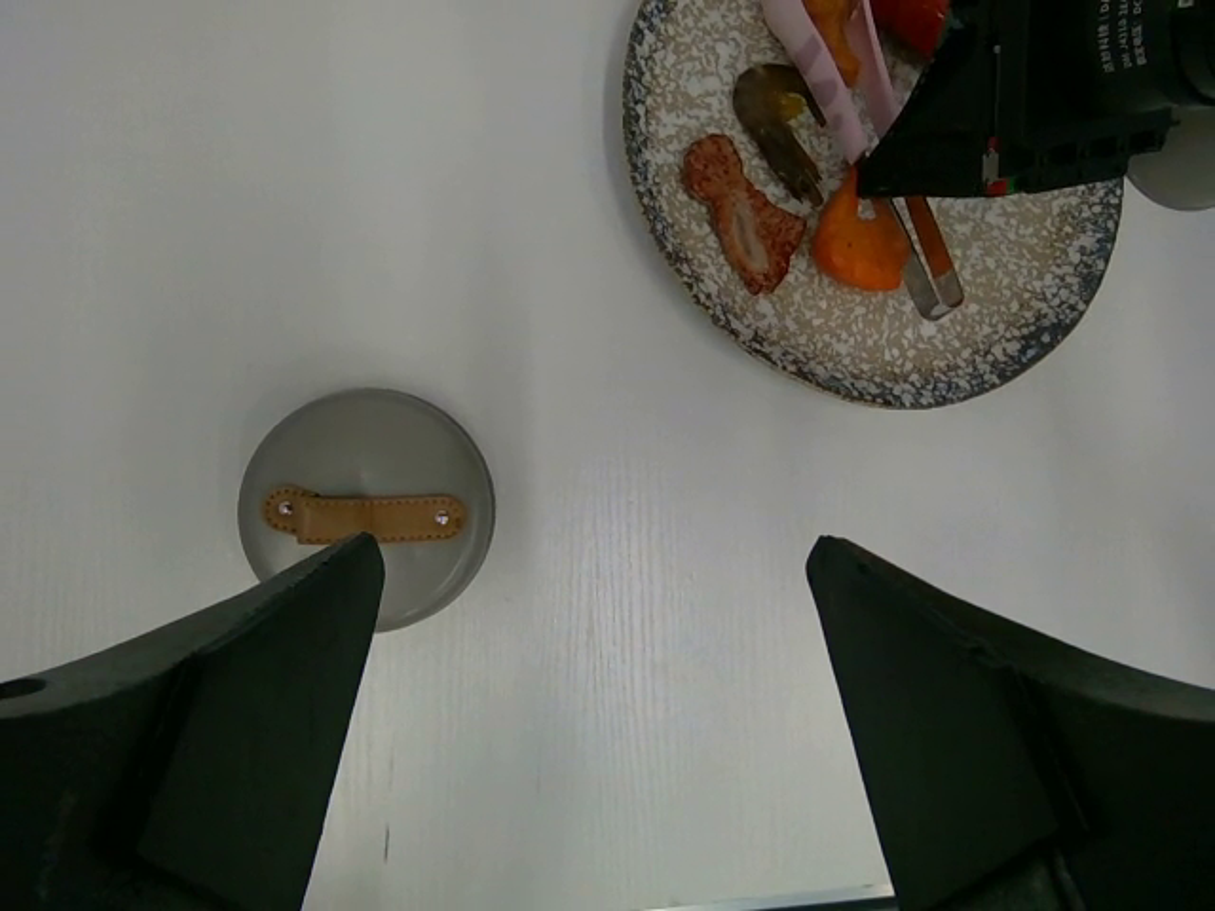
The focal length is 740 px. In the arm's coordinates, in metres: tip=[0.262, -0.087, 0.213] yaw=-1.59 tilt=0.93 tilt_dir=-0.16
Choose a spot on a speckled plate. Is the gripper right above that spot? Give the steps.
Speckled plate: pixel (1031, 255)
Going straight down, the gripper lands at: (523, 523)
Offset right in the picture ≈ 0.267 m
Offset up in the picture ≈ 0.146 m
Picture right, in the arm's axes = (cos(yaw), sin(yaw)) = (cos(-1.59), sin(-1.59)) = (-0.019, -1.000)
Picture up, in the arm's axes = (-sin(yaw), cos(yaw)) = (1.000, -0.019)
Move = offset right × picture right + offset up × picture up = 0.267 × (-0.019, -1.000) + 0.146 × (1.000, -0.019) = (0.141, -0.270) m
New position = tip + move = (0.262, -0.087) + (0.141, -0.270) = (0.403, -0.357) m
Length of the move = √(0.141² + (-0.270)²) = 0.305 m
Lined up (within 0.02 m)? 0.305 ≥ 0.02, so no
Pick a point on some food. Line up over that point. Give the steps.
Food: pixel (756, 232)
Going straight down, the gripper lands at: (523, 523)
Offset right in the picture ≈ 0.107 m
Offset up in the picture ≈ 0.142 m
Picture right, in the arm's axes = (cos(yaw), sin(yaw)) = (cos(-1.59), sin(-1.59)) = (-0.019, -1.000)
Picture up, in the arm's axes = (-sin(yaw), cos(yaw)) = (1.000, -0.019)
Move = offset right × picture right + offset up × picture up = 0.107 × (-0.019, -1.000) + 0.142 × (1.000, -0.019) = (0.140, -0.110) m
New position = tip + move = (0.262, -0.087) + (0.140, -0.110) = (0.402, -0.197) m
Length of the move = √(0.140² + (-0.110)²) = 0.178 m
Lined up already (within 0.02 m)? 0.178 ≥ 0.02, so no
